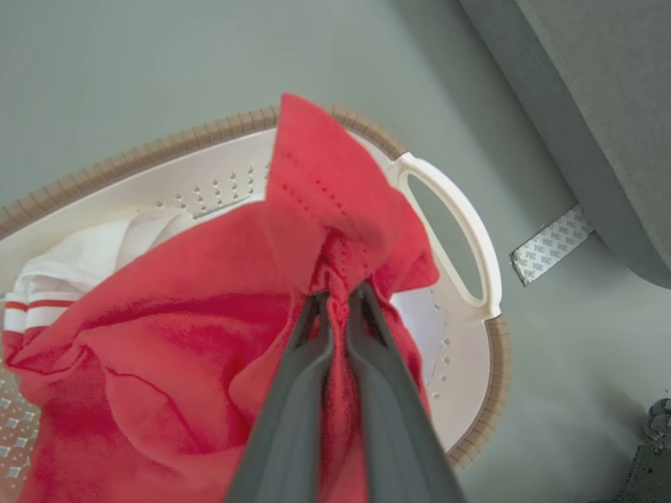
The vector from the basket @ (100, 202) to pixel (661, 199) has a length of 43.4 cm.
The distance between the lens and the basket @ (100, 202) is 19.8 cm.
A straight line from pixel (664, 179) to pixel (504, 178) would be 15.9 cm long.
